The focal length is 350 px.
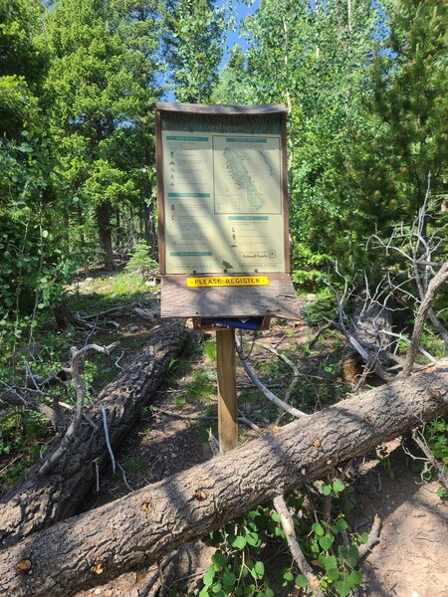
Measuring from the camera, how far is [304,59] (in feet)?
22.0

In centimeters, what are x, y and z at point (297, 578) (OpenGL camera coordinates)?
(36, -138, -174)

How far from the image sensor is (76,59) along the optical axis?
12883mm

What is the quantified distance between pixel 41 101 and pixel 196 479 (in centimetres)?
689

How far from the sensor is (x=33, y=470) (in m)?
2.55

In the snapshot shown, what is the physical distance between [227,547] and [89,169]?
13715mm

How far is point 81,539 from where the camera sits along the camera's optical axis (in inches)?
69.8

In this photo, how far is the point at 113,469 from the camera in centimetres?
286

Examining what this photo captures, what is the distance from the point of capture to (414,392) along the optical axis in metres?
2.62

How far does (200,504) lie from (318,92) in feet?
24.8

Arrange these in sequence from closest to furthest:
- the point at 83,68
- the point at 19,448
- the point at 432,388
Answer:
the point at 432,388
the point at 19,448
the point at 83,68

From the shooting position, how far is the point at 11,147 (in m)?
2.88

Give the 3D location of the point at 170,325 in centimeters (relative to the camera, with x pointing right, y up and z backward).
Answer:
(-81, -42, -540)

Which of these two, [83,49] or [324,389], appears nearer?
[324,389]

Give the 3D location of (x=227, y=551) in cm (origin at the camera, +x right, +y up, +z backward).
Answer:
(2, -149, -208)

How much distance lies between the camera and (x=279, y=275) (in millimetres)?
2092

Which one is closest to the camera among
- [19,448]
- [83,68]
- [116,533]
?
[116,533]

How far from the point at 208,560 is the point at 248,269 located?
1.83 m

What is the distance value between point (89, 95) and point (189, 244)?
14.1m

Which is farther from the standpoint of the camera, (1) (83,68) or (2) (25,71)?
(1) (83,68)

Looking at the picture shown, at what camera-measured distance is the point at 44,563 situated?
1.70 meters

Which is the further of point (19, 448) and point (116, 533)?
point (19, 448)

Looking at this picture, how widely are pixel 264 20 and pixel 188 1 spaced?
5.18 ft
